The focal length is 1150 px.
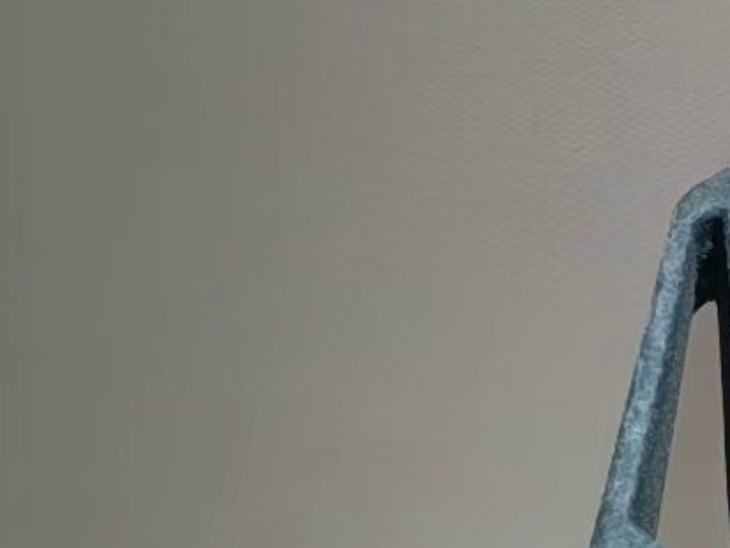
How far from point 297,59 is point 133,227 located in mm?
118

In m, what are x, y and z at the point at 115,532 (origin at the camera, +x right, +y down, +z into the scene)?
(-0.130, 0.141, 0.680)

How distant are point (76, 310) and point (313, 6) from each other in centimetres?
20.2

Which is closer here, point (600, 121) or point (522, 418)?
point (600, 121)

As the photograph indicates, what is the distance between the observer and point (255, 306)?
56.4 cm

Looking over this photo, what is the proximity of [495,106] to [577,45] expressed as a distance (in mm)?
44

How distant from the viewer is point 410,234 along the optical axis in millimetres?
524

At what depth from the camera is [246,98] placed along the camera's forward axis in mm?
495

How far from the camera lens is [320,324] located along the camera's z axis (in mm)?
565

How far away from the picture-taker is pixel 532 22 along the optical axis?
45.1cm

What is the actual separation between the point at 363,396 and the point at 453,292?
83 mm

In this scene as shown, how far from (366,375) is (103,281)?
0.126 metres

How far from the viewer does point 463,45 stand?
0.463 m

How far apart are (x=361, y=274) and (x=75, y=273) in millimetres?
129

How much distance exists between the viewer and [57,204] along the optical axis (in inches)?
21.46

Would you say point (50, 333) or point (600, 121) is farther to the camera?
point (50, 333)

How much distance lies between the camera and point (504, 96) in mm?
473

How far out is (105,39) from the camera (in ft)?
1.604

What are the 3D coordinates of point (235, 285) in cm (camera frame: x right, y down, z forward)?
(-5.6, 0.5, 55.8)

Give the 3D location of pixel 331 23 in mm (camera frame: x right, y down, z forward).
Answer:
(-12, -98, 468)
